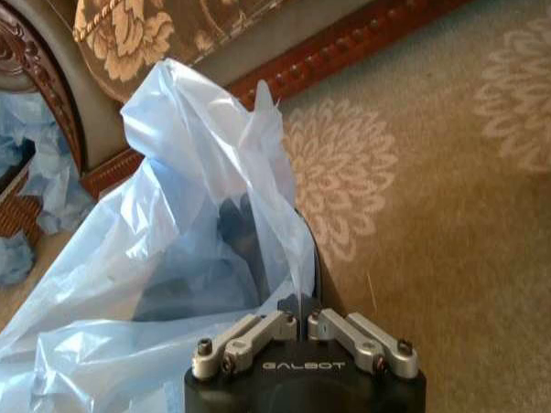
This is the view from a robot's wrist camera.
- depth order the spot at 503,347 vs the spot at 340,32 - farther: The spot at 340,32.
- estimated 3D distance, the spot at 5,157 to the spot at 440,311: 151.4cm.
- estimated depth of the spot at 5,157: 116.7cm.
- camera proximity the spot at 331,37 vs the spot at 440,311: The spot at 440,311.
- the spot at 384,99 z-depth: 72.4cm.
